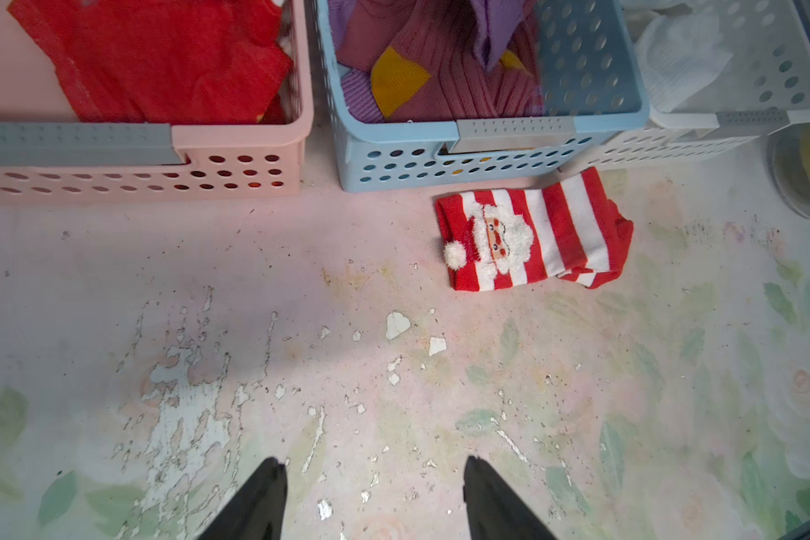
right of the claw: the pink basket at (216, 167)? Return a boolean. False
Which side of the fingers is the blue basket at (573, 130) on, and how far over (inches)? Right by 4.7 in
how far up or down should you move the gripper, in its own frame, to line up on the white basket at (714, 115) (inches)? Up by 3.7 in
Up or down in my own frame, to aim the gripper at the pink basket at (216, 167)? Up
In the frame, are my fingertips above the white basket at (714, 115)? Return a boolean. False
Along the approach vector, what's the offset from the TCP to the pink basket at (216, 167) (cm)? 12.4 cm
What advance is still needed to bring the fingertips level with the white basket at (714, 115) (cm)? 18.3 cm
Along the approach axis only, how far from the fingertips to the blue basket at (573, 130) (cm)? 14.3 cm
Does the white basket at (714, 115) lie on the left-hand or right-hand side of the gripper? Right
